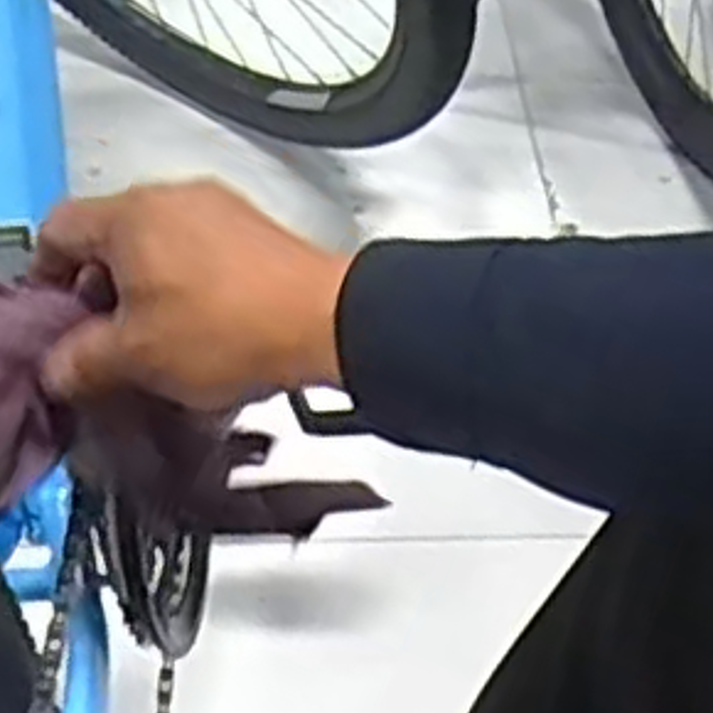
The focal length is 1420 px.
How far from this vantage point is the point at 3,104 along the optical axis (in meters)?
0.67

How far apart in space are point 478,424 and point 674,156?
0.96 meters

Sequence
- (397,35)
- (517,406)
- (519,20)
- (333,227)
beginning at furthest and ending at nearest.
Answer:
(519,20)
(333,227)
(397,35)
(517,406)

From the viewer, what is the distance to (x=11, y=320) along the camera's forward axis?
1.797 ft

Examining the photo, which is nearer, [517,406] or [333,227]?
[517,406]

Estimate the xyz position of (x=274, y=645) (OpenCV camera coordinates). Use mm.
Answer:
(-58, 205, 1004)

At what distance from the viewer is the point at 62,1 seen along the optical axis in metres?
1.41

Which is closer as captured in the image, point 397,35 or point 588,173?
point 397,35

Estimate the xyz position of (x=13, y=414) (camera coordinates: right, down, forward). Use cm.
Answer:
(-13.3, 2.2, 55.5)

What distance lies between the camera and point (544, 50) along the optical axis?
58.43 inches

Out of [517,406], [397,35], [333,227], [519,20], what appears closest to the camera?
[517,406]

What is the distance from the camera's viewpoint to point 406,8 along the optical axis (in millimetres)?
1060

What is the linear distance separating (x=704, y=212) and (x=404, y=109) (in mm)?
343

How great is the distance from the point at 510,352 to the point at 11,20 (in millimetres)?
330

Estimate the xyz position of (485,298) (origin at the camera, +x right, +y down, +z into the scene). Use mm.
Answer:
(44, -20, 483)

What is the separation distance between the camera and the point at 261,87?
4.348 feet

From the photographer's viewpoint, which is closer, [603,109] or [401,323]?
[401,323]

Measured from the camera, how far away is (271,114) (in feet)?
4.37

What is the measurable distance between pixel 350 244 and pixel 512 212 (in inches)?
6.68

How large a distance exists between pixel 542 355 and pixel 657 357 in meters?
0.04

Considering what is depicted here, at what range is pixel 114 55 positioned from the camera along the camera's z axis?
4.642 ft

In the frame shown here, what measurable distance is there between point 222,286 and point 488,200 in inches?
35.49

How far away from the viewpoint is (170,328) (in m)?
0.50
